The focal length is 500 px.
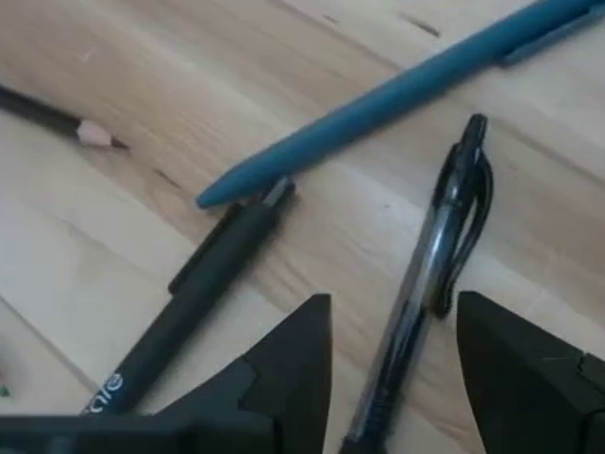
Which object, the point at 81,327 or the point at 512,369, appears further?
the point at 81,327

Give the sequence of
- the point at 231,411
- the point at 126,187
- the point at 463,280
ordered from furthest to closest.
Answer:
the point at 126,187 > the point at 463,280 > the point at 231,411

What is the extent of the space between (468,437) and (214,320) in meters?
0.070

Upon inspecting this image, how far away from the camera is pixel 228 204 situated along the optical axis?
143 mm

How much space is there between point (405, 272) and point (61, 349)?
0.094 metres

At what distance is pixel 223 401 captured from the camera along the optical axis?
0.062m

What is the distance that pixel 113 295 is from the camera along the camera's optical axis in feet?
0.463

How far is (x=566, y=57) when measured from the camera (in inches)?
5.41

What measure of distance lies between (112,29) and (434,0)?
10.6cm

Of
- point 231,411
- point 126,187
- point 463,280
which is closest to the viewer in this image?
point 231,411

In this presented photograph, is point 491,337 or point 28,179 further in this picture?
point 28,179

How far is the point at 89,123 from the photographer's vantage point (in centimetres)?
15.4

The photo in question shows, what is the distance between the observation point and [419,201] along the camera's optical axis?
0.436 feet

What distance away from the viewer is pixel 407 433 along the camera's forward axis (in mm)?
117

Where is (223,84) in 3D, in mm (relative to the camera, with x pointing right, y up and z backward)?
(-24, 44, -155)

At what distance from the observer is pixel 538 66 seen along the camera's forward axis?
13.8cm

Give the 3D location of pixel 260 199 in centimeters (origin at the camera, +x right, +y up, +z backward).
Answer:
(-1.1, 0.7, -13.6)

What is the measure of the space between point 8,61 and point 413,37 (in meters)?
0.133

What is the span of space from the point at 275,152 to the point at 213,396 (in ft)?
0.281

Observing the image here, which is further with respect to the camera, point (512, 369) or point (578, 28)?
point (578, 28)

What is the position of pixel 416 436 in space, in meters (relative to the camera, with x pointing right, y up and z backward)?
(0.027, -0.050, -0.116)

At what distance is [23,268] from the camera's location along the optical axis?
0.149 m

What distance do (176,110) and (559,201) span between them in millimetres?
115
